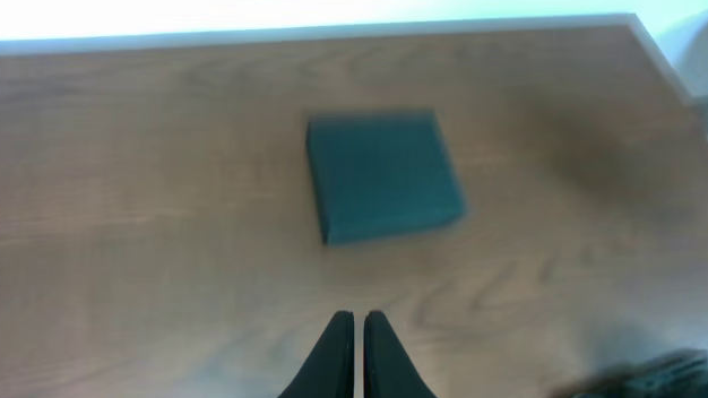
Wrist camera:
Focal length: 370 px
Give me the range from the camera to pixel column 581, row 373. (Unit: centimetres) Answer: 54.9
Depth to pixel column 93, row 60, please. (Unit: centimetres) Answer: 61.4
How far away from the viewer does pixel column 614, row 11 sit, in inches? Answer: 35.6
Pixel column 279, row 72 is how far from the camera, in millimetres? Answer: 666
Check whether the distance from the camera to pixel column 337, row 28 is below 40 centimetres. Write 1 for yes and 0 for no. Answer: 0
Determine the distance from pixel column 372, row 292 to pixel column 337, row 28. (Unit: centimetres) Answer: 51.5
